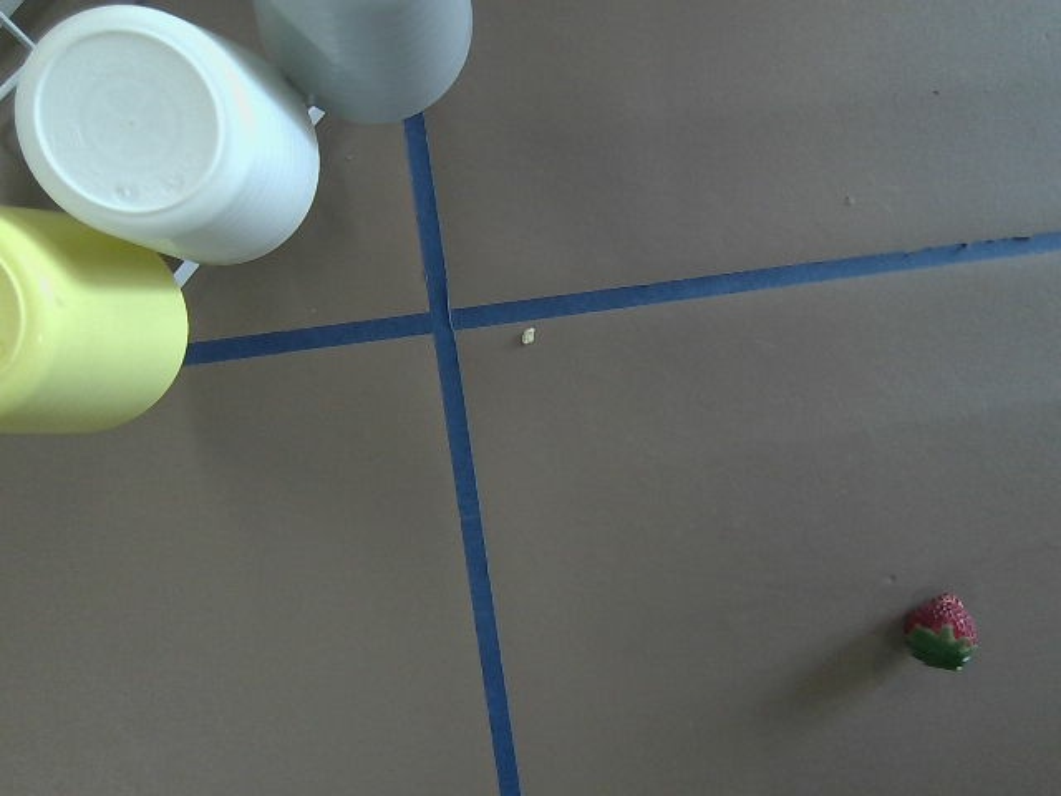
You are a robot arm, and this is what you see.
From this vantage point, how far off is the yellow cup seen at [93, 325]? 8.2 inches
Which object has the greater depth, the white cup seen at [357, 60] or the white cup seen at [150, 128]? the white cup seen at [357, 60]
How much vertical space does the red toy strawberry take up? 1.2 inches
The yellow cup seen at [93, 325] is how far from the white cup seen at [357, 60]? 4.3 inches
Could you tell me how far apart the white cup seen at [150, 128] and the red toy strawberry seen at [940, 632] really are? 15.0 inches
